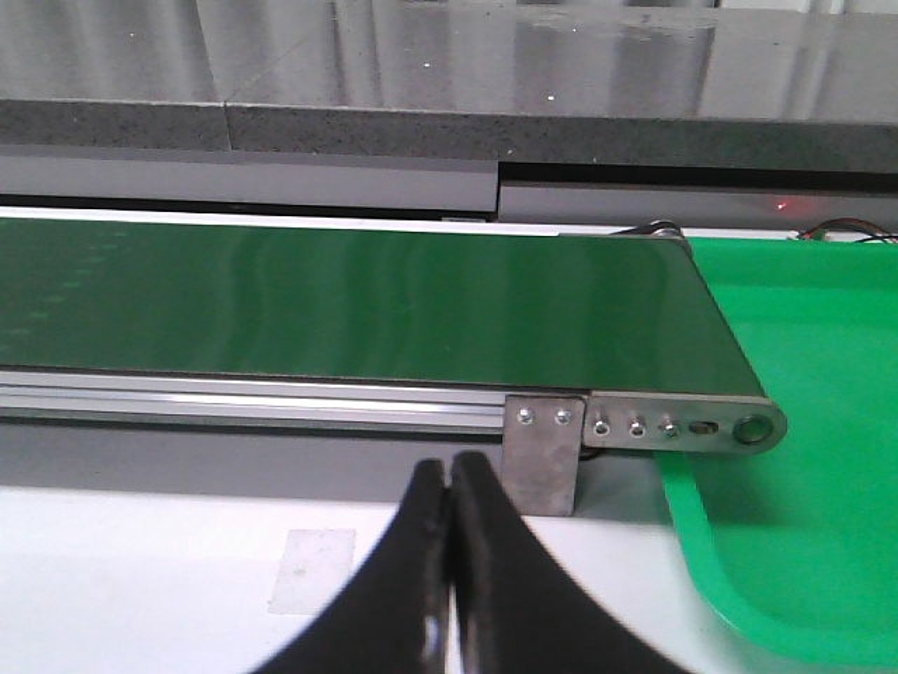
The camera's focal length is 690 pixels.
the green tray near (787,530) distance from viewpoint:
12.4 inches
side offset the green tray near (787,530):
right: 5.9 inches
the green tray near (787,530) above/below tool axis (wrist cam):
down: 5.0 inches
